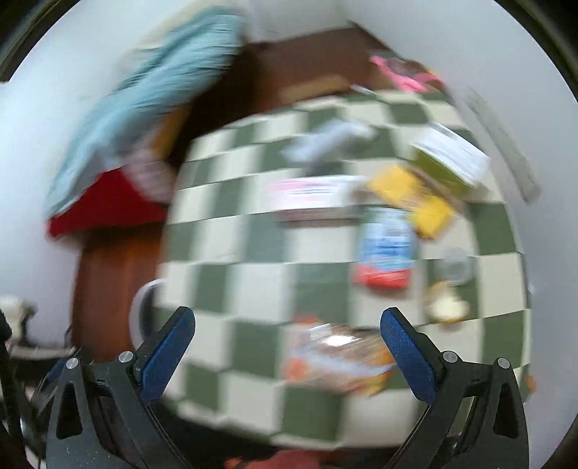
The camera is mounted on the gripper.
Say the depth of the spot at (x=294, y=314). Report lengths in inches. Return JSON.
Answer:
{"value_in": 10.1}
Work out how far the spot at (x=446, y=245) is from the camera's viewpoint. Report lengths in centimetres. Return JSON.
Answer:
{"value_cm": 22.1}
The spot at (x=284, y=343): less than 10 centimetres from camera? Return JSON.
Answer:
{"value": false}
